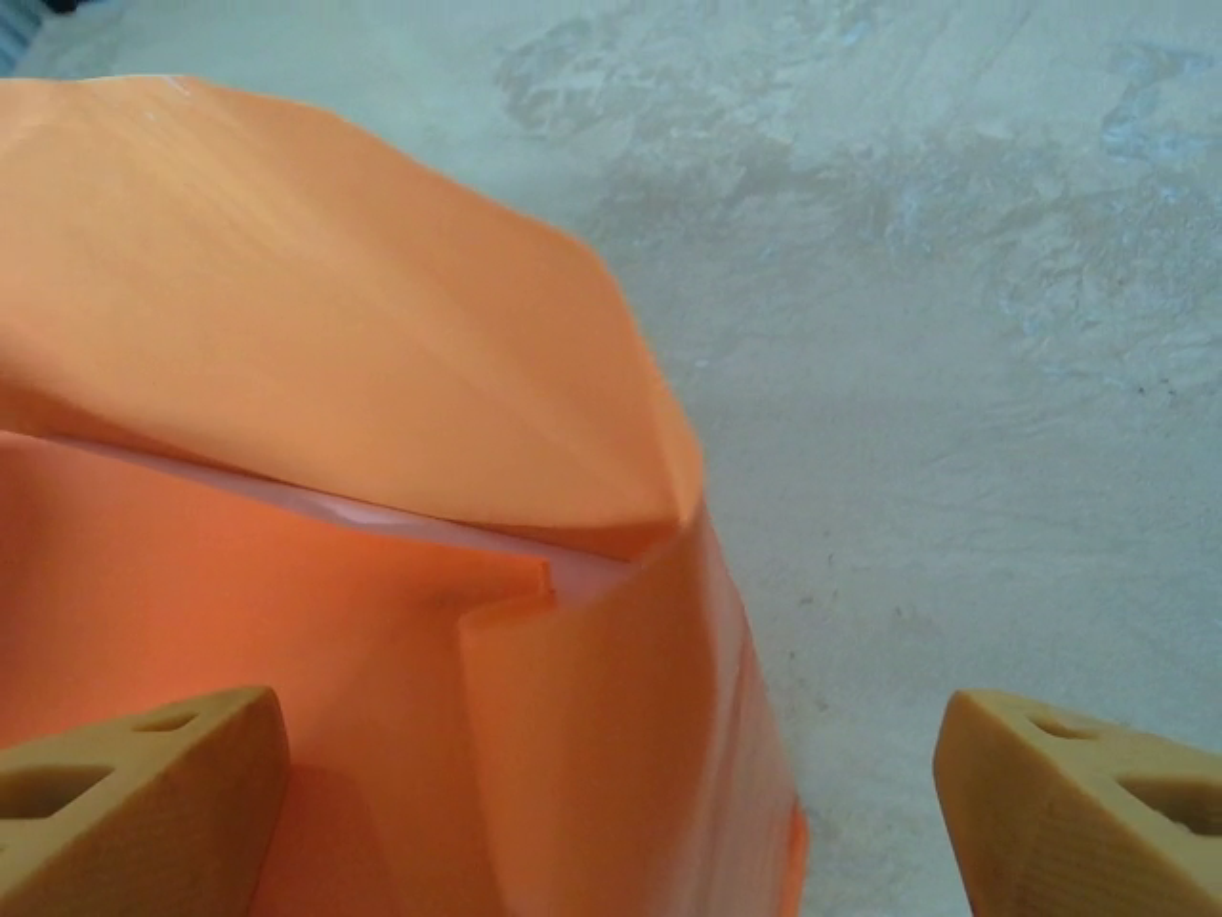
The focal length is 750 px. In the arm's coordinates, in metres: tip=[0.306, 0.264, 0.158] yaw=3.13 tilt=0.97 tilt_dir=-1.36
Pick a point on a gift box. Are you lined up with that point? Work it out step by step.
Gift box: at (411, 516)
Going straight down, the gripper lands at: (768, 785)
Gap right in the image ≈ -0.030 m
Gap up in the image ≈ 0.031 m
Image right, in the arm's axes = (cos(yaw), sin(yaw)) = (cos(3.13), sin(3.13)) = (-1.000, 0.012)
Image up, in the arm's axes = (-sin(yaw), cos(yaw)) = (-0.012, -1.000)
Move = gap right × image right + gap up × image up = -0.030 × (-1.000, 0.012) + 0.031 × (-0.012, -1.000) = (0.030, -0.031) m
Target = tip + move = (0.306, 0.264) + (0.030, -0.031) = (0.336, 0.233) m
Distance to move = √(0.030² + (-0.031)²) = 0.043 m
Lined up (within 0.02 m)? 0.043 ≥ 0.02, so no
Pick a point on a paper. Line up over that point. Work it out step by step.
Paper: at (287, 306)
Going straight down, the gripper lands at: (768, 785)
Gap right in the image ≈ -0.045 m
Gap up in the image ≈ 0.059 m
Image right, in the arm's axes = (cos(yaw), sin(yaw)) = (cos(3.13), sin(3.13)) = (-1.000, 0.012)
Image up, in the arm's axes = (-sin(yaw), cos(yaw)) = (-0.012, -1.000)
Move = gap right × image right + gap up × image up = -0.045 × (-1.000, 0.012) + 0.059 × (-0.012, -1.000) = (0.044, -0.060) m
Target = tip + move = (0.306, 0.264) + (0.044, -0.060) = (0.350, 0.204) m
Distance to move = √(0.044² + (-0.060)²) = 0.074 m
Lined up before the move (within 0.02 m)? 0.074 ≥ 0.02, so no
